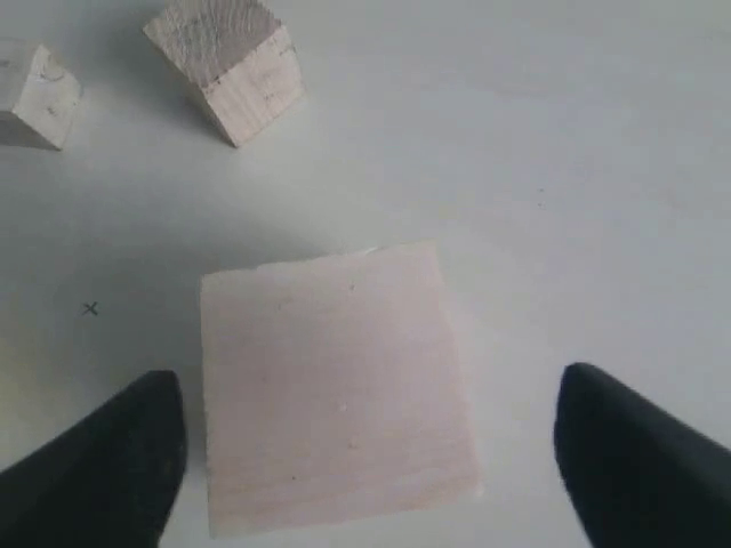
<question>is the spot at column 426, row 457 more distant from the lens than the spot at column 577, row 168</question>
<answer>no</answer>
<question>camera to the spot at column 416, row 94 distance pls</question>
<answer>29.7 centimetres</answer>
<question>Depth of the spot at column 438, row 152 from the viewer?</question>
<answer>28.4 centimetres</answer>
<question>Which of these two is further from the camera: the spot at column 432, row 45, the spot at column 656, row 232?</question>
<answer>the spot at column 432, row 45</answer>
